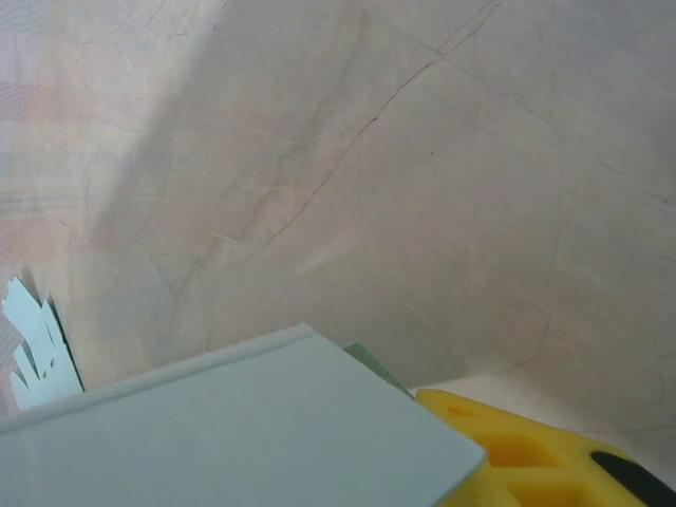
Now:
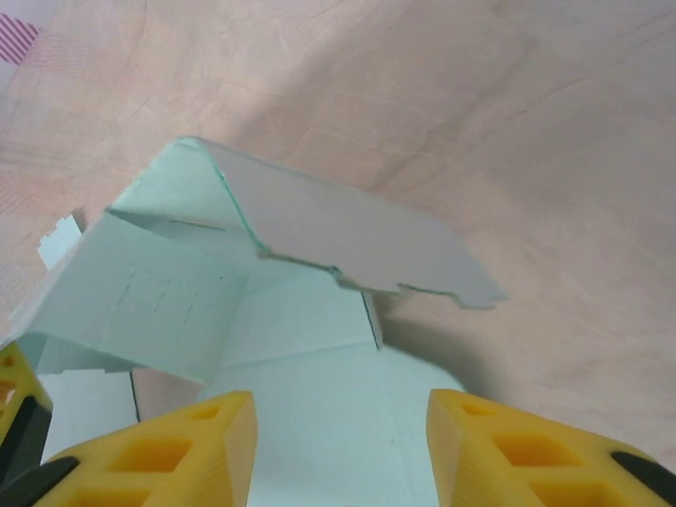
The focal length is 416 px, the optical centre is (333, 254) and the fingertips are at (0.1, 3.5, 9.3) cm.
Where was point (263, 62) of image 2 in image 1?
[118, 90]
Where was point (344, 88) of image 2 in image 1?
[191, 112]
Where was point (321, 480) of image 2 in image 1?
out of view
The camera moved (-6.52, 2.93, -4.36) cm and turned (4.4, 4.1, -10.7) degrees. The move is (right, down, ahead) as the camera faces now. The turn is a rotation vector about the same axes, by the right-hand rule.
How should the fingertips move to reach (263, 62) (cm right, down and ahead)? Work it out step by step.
Match in image 1: (118, 90)
Lens distortion: small
Corrected for the turn = (118, 90) rotated by (-4.4, -4.1, 10.7) degrees = (118, 81)
Disparity in x = 118 - 263 = -145 px
Pixels from centre = 118 - 333 = -215 px
Depth = (focal length * move right - pixels from centre * move ahead) / disparity = (416 * (-6.52) - (-215) * (-4.36)) / (-145) = (-2712.32 - 937.4) / (-145) = -3649.72 / (-145) = 25.2 cm
Right of the camera = (x - centre x) * depth / focal length = (263 - 333) * 25.2 / 416 = -4.2 cm
Down from the camera = (y - centre y) * depth / focal length = (62 - 254) * 25.2 / 416 = -11.6 cm
From the fingertips = (right, down, depth) - fingertips = (-4.2, -11.6, 25.2) - (0.1, 3.5, 9.3) = (-4.3, -15.1, 15.9) cm
Between the fingers? no
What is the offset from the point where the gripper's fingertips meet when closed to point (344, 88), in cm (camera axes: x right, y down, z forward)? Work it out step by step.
Match in image 1: (191, 112)
Lens distortion: small
Corrected for the turn = (191, 112) rotated by (-4.4, -4.1, 10.7) degrees = (187, 117)
Disparity in x = 187 - 344 = -157 px
Pixels from centre = 187 - 333 = -146 px
Depth = (focal length * move right - pixels from centre * move ahead) / disparity = (416 * (-6.52) - (-146) * (-4.36)) / (-157) = (-2712.32 - 636.56) / (-157) = -3348.88 / (-157) = 21.3 cm
Right of the camera = (x - centre x) * depth / focal length = (344 - 333) * 21.3 / 416 = 0.6 cm
Down from the camera = (y - centre y) * depth / focal length = (88 - 254) * 21.3 / 416 = -8.5 cm
From the fingertips = (right, down, depth) - fingertips = (0.6, -8.5, 21.3) - (0.1, 3.5, 9.3) = (0.5, -12.0, 12.0) cm
Between the fingers? no
